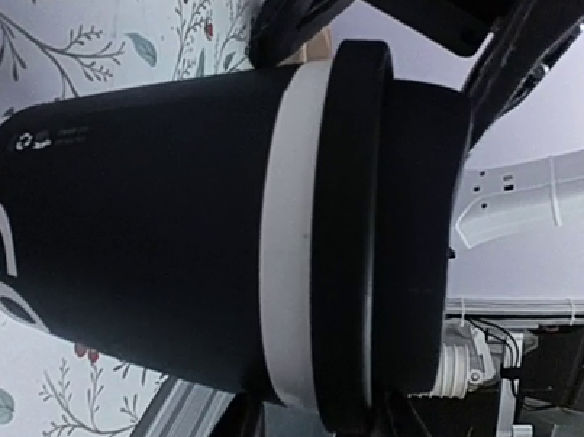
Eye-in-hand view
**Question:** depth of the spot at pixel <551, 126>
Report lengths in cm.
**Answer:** 60.2 centimetres

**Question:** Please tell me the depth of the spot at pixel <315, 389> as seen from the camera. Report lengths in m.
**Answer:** 0.079 metres

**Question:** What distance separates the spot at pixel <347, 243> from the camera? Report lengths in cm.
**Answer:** 7.2 centimetres

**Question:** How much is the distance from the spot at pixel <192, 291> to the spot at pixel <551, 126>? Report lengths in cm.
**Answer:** 65.2 centimetres

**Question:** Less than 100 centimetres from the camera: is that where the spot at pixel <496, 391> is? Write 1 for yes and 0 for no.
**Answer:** 1

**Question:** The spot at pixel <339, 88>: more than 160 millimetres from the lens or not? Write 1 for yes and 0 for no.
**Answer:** 0

